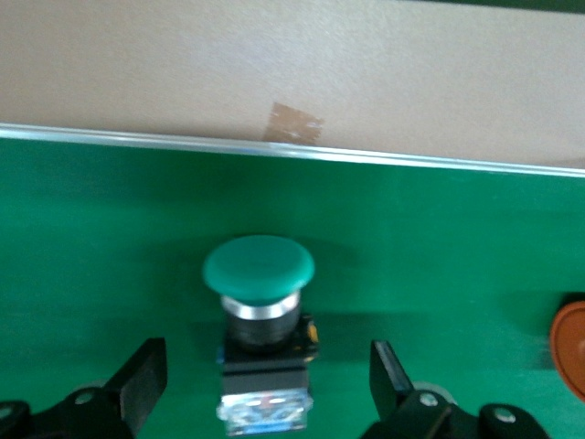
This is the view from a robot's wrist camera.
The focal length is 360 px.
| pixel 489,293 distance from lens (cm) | 16.1 |
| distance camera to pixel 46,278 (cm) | 14.3 |
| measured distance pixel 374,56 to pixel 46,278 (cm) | 18.7 |
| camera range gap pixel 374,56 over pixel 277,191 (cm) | 5.0 |
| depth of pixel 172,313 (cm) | 15.4 |
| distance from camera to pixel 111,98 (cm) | 18.4 |
